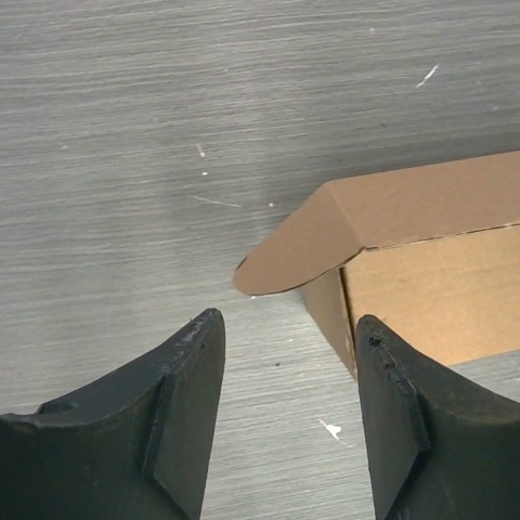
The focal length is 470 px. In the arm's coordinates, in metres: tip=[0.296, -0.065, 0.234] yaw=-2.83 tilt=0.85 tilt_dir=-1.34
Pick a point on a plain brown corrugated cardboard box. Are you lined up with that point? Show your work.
Plain brown corrugated cardboard box: at (507, 251)
Spot straight below the gripper: (267, 277)
Offset right in the picture: about 0.094 m
Offset up in the picture: about 0.020 m
Picture right, in the arm's axes = (cos(yaw), sin(yaw)) = (cos(-2.83), sin(-2.83)) = (-0.952, -0.307)
Picture up, in the arm's axes = (-sin(yaw), cos(yaw)) = (0.307, -0.952)
Move = offset right * picture right + offset up * picture up = 0.094 * (-0.952, -0.307) + 0.020 * (0.307, -0.952) = (-0.083, -0.048) m
New position = tip + move = (0.296, -0.065) + (-0.083, -0.048) = (0.213, -0.113) m
Length of the move = sqrt((-0.083)^2 + (-0.048)^2) = 0.096 m
Lined up (within 0.02 m)? 0.096 >= 0.02, so no
